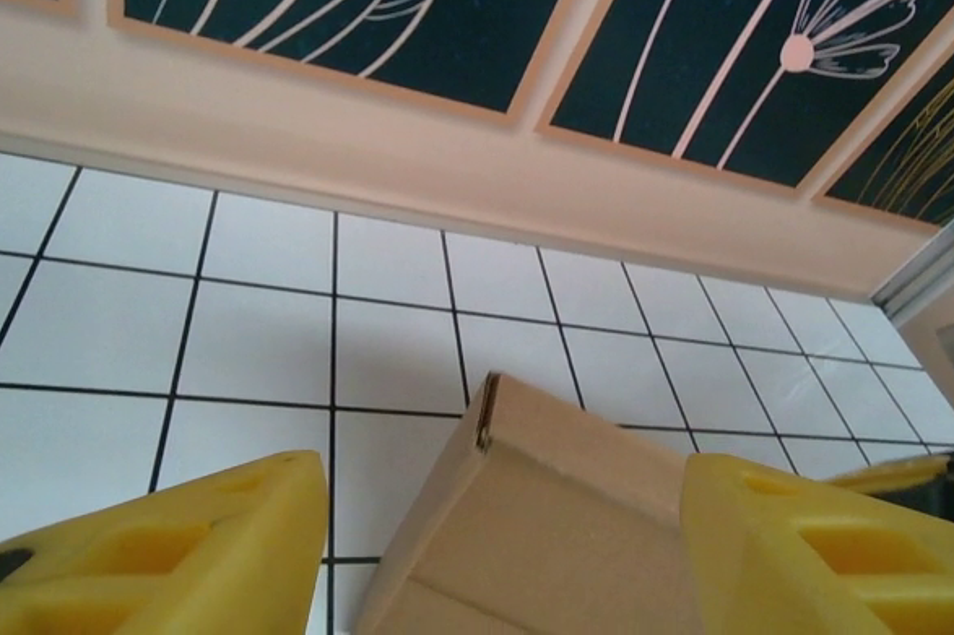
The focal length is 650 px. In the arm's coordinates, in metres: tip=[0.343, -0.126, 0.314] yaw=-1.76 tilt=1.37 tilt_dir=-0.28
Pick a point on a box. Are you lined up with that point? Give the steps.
Box: pixel (538, 528)
Where the gripper would land if lowered straight down: below the image
Gap right in the image ≈ 0.086 m
Gap up in the image ≈ 0.087 m
Image right, in the arm's axes = (cos(yaw), sin(yaw)) = (cos(-1.76), sin(-1.76)) = (-0.188, -0.982)
Image up, in the arm's axes = (-sin(yaw), cos(yaw)) = (0.982, -0.188)
Move = gap right · image right + gap up · image up = 0.086 · (-0.188, -0.982) + 0.087 · (0.982, -0.188) = (0.069, -0.101) m
New position = tip + move = (0.343, -0.126) + (0.069, -0.101) = (0.412, -0.227) m
Length of the move = √(0.069² + (-0.101)²) = 0.122 m
Lined up (within 0.02 m)? 0.122 ≥ 0.02, so no
